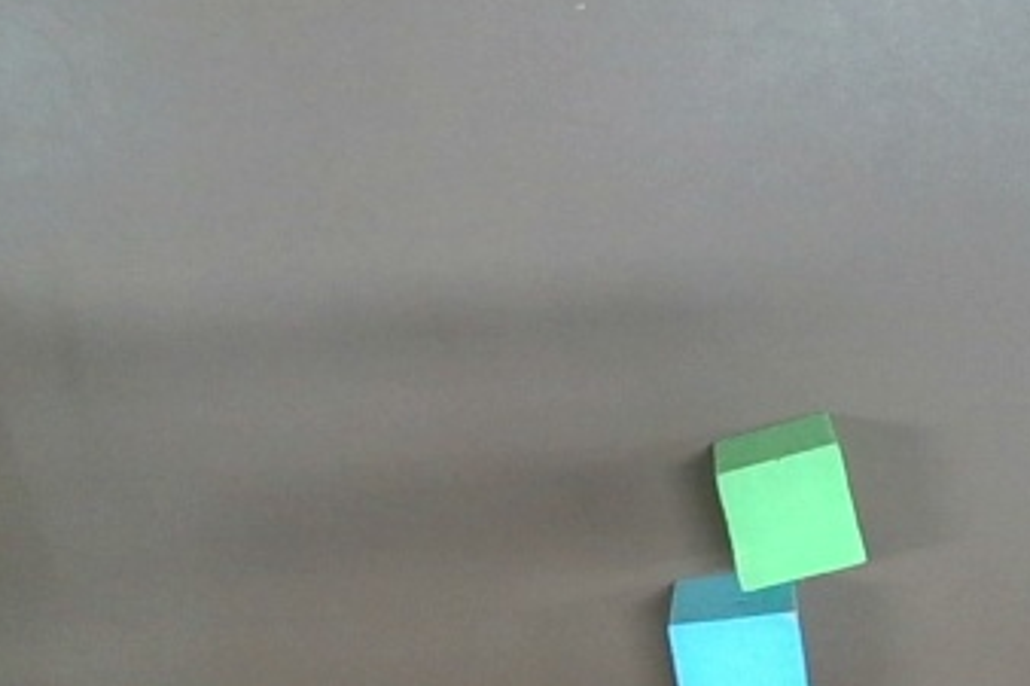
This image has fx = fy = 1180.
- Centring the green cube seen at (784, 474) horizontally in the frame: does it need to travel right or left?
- Left
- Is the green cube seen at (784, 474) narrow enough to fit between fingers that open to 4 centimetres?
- No
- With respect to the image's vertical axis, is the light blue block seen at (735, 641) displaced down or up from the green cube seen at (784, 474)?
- Down
